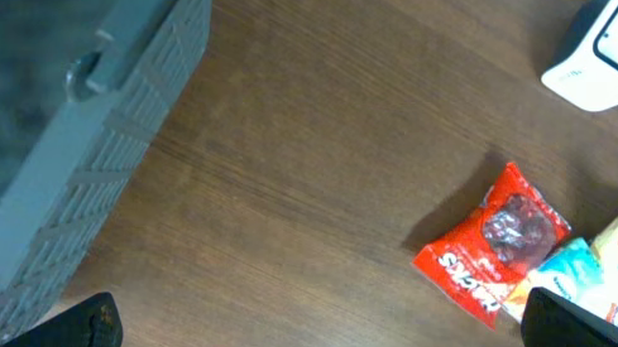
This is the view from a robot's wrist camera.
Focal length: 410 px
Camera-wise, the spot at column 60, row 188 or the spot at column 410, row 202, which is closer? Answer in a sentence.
The spot at column 60, row 188 is the nearer one.
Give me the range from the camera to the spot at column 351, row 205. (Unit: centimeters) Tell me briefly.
Looks like 45.6 centimetres.
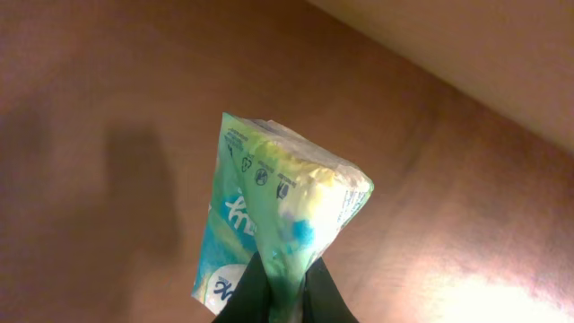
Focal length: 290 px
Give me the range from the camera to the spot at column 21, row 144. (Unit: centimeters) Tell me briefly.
Looks like 20.7 centimetres.
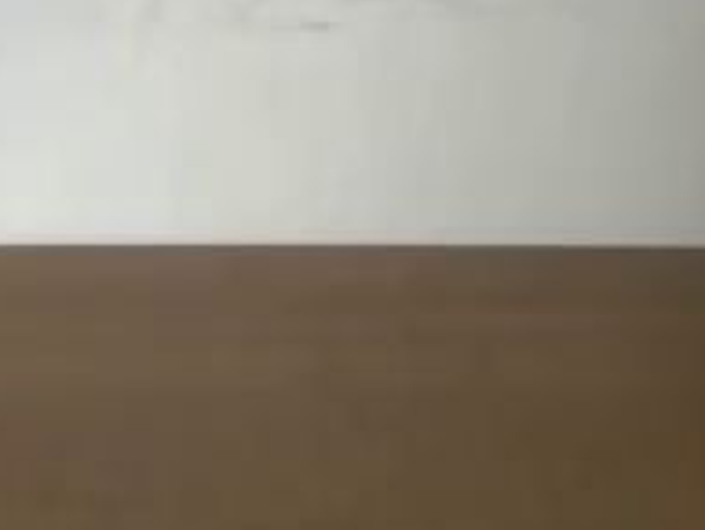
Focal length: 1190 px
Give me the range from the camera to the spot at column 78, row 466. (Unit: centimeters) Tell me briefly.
Looks like 43.3 centimetres.
